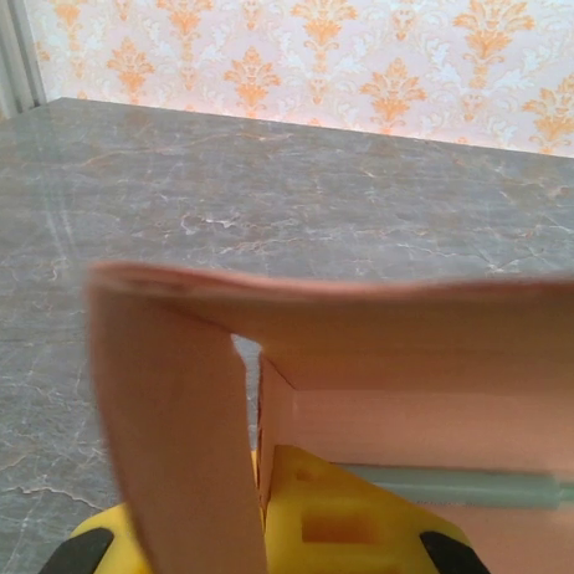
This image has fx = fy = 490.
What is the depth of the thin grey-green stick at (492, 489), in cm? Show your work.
True span ~ 1.1 cm
Edge pixels: (492, 507), (494, 471)
Span in the image = sqrt((494 - 492)**2 + (507 - 471)**2) = 36 px
Distance = focal length * true span / span in the image = 490 * 1.1 / 36 = 15.0 cm
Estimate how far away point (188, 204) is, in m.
0.35
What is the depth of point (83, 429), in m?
0.19
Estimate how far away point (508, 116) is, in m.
0.43
